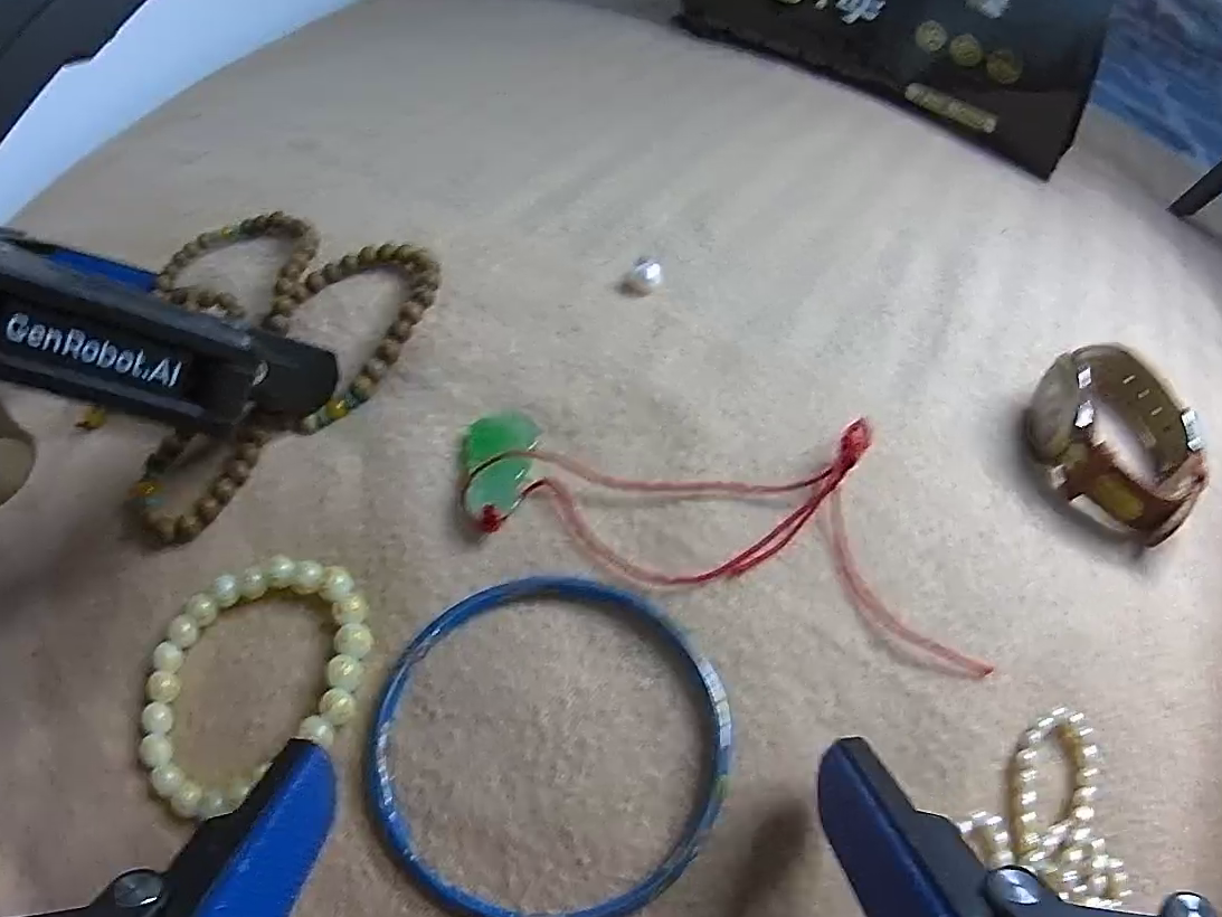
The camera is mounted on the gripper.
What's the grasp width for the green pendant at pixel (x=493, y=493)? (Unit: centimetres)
1.7 centimetres.
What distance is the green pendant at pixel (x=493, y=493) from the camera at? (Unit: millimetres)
156 millimetres.
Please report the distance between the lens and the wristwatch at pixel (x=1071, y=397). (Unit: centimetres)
14.3 centimetres.
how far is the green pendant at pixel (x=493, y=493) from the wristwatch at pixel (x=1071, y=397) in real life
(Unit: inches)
6.0 inches.
